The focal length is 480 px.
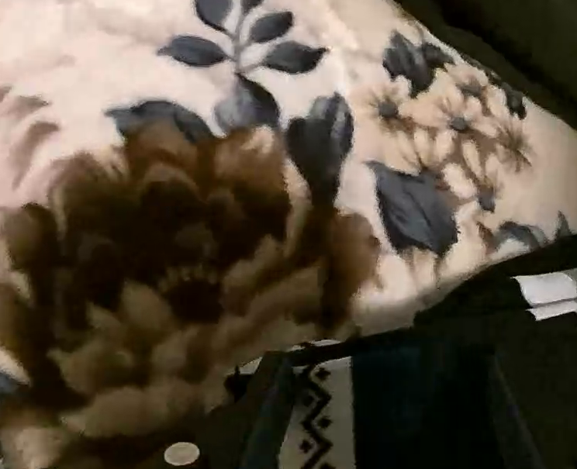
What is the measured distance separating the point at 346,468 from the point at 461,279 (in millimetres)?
110

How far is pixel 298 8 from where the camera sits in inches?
7.74

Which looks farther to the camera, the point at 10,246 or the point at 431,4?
the point at 431,4

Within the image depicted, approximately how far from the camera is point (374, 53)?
0.684 feet

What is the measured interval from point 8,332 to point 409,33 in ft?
0.723

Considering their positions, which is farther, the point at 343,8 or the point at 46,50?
the point at 343,8

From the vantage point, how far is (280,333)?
0.546 feet

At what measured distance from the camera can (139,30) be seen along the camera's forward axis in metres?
0.165

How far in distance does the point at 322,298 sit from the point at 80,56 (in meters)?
0.129

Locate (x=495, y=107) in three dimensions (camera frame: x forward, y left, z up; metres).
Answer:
(0.238, -0.112, 0.071)

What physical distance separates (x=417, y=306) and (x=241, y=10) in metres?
0.147

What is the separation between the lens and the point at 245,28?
184mm

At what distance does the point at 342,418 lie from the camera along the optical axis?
0.450 feet

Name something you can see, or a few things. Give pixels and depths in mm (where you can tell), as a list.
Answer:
- cream floral blanket [74,60]: 152 mm
- dark patterned garment [430,432]

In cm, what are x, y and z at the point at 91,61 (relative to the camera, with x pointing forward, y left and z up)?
(15.5, 7.4, 6.1)

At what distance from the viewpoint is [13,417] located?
12.1 centimetres

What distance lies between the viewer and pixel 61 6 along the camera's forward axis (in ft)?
0.505
